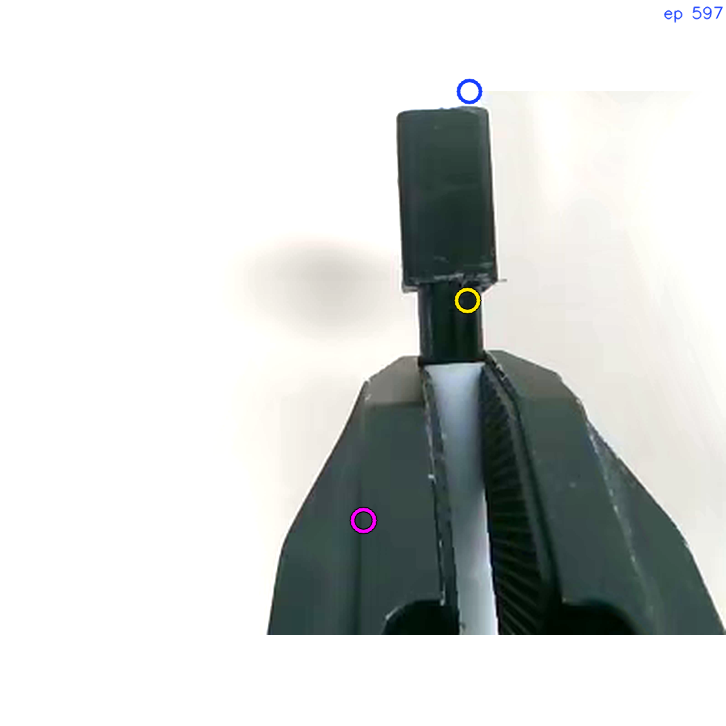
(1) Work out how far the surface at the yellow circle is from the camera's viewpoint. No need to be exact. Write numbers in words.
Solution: Four inches
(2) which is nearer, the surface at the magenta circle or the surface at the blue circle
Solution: The surface at the magenta circle
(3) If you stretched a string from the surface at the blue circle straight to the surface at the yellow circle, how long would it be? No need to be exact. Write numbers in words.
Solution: One inch
